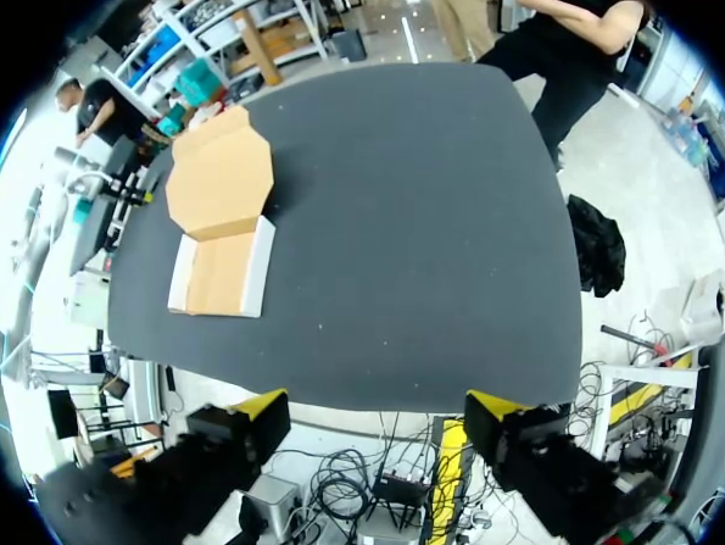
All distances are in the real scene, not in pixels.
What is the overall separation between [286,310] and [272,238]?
0.383 feet

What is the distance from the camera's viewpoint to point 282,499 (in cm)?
69.5

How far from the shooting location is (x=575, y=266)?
10.12 inches

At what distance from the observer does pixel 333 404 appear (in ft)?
0.94

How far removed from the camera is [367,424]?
0.91 metres

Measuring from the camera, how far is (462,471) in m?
0.76

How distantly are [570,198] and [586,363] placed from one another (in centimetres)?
77.6

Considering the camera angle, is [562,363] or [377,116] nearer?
[562,363]

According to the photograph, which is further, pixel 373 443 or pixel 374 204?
pixel 373 443

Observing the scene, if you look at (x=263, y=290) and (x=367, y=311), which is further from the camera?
(x=263, y=290)

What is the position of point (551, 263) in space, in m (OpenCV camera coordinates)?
(0.245, -0.017, 0.267)

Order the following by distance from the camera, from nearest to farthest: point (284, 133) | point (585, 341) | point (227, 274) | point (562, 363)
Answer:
point (562, 363)
point (227, 274)
point (284, 133)
point (585, 341)

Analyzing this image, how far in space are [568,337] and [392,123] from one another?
0.42 meters

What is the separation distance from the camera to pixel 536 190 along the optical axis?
0.979ft

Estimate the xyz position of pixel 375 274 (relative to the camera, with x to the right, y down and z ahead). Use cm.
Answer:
(1.7, 0.3, 32.0)

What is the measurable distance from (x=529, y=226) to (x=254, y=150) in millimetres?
391

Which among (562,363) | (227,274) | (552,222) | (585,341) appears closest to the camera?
(562,363)

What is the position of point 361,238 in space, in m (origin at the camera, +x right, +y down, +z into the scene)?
(-0.002, -0.045, 0.339)

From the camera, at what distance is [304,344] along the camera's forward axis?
1.043 feet

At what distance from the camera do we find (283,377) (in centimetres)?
31.3

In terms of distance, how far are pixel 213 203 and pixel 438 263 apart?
354 mm

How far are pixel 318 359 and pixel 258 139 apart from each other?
31.0 centimetres

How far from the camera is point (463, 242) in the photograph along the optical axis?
0.998 ft
